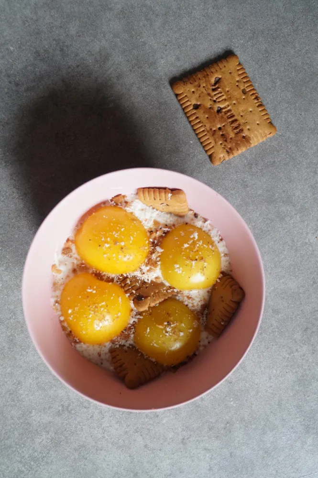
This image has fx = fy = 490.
Q1. Grasp planning: width of the pink bowl at x=186, y=374 in cm? Return JSON.
A1. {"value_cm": 15.2}

Q2. How wide should I open the fingers to get around the biscuit at x=224, y=109 in cm? Return JSON.
A2. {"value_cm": 5.4}

Q3. What's the camera depth reading for the pink bowl at x=186, y=374 in cm? Return JSON.
A3. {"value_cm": 32.1}

